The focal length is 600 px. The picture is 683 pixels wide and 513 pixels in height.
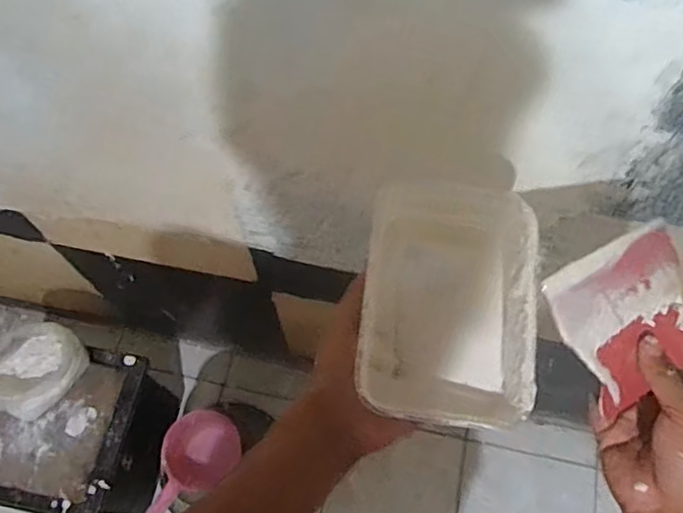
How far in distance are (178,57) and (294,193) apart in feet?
0.74

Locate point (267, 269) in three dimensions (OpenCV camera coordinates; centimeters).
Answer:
(-17.4, 3.0, 139.7)

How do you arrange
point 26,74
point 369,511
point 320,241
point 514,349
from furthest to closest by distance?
1. point 369,511
2. point 320,241
3. point 26,74
4. point 514,349

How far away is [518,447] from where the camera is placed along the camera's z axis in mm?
1383

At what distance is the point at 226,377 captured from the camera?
145.6 centimetres

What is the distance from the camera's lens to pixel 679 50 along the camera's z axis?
42.2 centimetres

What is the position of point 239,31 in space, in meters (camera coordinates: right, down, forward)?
(-0.085, -0.185, 0.496)

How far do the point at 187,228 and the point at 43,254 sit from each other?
2.277 feet

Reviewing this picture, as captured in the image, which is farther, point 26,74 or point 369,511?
point 369,511

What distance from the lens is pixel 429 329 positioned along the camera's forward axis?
1.467 ft

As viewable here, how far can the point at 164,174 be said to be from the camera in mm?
756

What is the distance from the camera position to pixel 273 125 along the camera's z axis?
0.60 metres

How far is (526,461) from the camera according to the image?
1.37 metres

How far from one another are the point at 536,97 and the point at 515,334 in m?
0.20

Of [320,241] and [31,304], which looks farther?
[31,304]

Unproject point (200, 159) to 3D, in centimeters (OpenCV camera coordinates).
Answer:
(-16.8, -11.4, 70.7)

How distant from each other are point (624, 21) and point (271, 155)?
357mm

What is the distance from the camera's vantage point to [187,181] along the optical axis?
75.8cm

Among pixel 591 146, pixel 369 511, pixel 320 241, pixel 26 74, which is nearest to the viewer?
pixel 591 146

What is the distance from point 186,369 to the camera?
4.739 feet

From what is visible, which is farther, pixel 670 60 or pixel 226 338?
pixel 226 338

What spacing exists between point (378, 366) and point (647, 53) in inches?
11.55

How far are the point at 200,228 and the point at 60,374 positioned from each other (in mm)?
386
